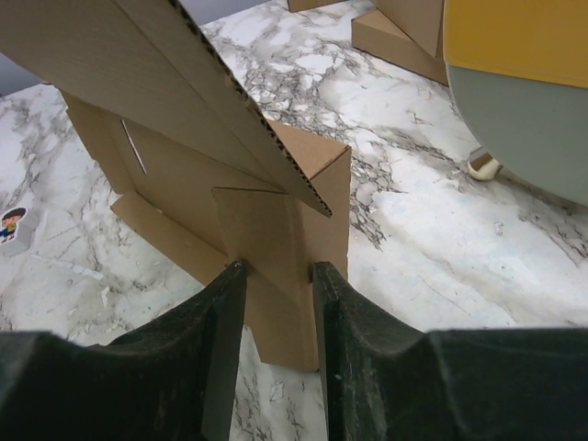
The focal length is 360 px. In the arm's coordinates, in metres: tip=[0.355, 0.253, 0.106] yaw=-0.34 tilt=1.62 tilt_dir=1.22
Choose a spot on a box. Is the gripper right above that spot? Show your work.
Box: pixel (166, 84)
Where the gripper would land: (279, 266)
Gap right in the picture ~ -0.014 m
Gap up in the picture ~ 0.000 m
Picture right, in the arm's axes = (cos(yaw), sin(yaw)) = (cos(-0.34), sin(-0.34)) = (0.943, -0.333)
Picture up, in the arm's axes = (-sin(yaw), cos(yaw)) = (0.333, 0.943)
Move = gap right * picture right + gap up * picture up = -0.014 * (0.943, -0.333) + 0.000 * (0.333, 0.943) = (-0.013, 0.005) m
Goal = tip + move = (0.355, 0.253) + (-0.013, 0.005) = (0.342, 0.258) m
Length of the move = sqrt((-0.013)**2 + 0.005**2) = 0.014 m
Lined up (within 0.02 m)? 0.014 < 0.02, so yes
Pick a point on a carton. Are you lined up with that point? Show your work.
Carton: pixel (419, 17)
Where the gripper would land: (279, 266)
Gap right in the picture ~ 0.129 m
Gap up in the picture ~ 0.287 m
Picture right, in the arm's axes = (cos(yaw), sin(yaw)) = (cos(-0.34), sin(-0.34)) = (0.943, -0.333)
Picture up, in the arm's axes = (-sin(yaw), cos(yaw)) = (0.333, 0.943)
Move = gap right * picture right + gap up * picture up = 0.129 * (0.943, -0.333) + 0.287 * (0.333, 0.943) = (0.217, 0.228) m
Goal = tip + move = (0.355, 0.253) + (0.217, 0.228) = (0.572, 0.481) m
Length of the move = sqrt(0.217**2 + 0.228**2) = 0.315 m
Lined up (within 0.02 m)? 0.315 >= 0.02, so no
